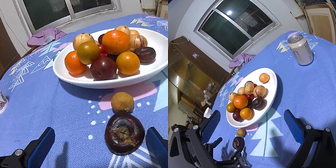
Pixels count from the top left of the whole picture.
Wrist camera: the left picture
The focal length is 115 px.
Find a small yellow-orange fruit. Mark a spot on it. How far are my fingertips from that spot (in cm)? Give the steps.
Where the fingertips would meet: pixel (100, 126), depth ≈ 13.1 cm
Small yellow-orange fruit: pixel (122, 102), depth ≈ 13.6 cm
Forward = object depth - fingertip depth = 13.6 - 13.1 = 0.5 cm
Right of the fingertips ≈ 2.6 cm
Down from the fingertips ≈ -2.8 cm
Straight-line distance = sqrt(forward^2 + right^2 + down^2) = sqrt(0.5^2 + 2.6^2 + (-2.8)^2) = 3.9 cm
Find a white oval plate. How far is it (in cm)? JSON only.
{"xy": [164, 48], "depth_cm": 20.0}
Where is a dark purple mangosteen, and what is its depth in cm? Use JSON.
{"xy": [124, 135], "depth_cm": 11.0}
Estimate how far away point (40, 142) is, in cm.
8.2
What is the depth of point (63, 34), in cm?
89.4
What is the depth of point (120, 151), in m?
0.10
